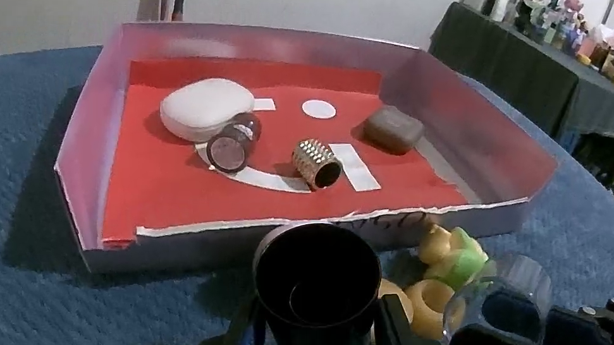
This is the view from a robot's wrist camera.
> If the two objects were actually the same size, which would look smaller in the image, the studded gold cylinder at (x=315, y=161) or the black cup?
the studded gold cylinder
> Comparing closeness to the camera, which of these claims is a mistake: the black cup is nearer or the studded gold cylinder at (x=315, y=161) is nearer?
the studded gold cylinder is nearer
